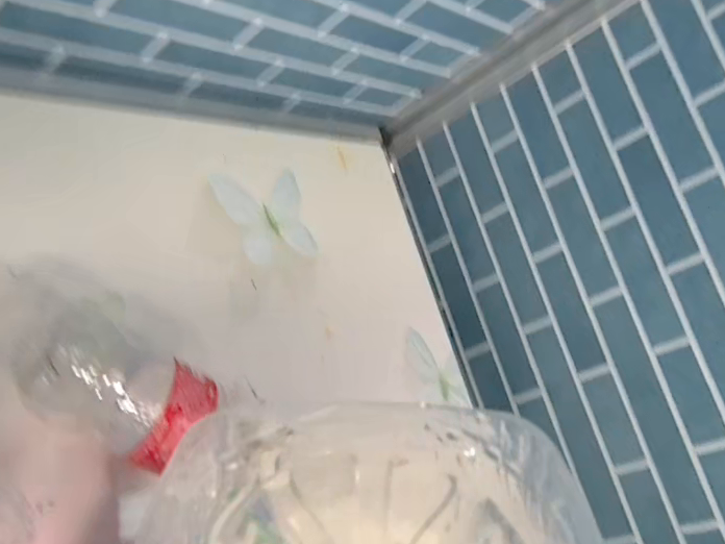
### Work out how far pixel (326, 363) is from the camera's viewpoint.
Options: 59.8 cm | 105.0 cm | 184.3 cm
59.8 cm

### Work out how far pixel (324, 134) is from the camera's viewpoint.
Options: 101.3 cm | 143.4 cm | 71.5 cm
71.5 cm

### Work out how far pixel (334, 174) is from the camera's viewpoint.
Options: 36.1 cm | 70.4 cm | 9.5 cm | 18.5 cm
70.4 cm

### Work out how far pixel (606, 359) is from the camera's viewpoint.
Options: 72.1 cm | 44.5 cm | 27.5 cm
72.1 cm

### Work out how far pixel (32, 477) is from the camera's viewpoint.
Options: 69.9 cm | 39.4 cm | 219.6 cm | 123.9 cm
39.4 cm

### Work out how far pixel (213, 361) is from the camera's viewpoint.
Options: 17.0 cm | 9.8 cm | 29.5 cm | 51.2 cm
51.2 cm

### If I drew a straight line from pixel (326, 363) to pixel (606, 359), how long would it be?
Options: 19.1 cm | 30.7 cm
30.7 cm

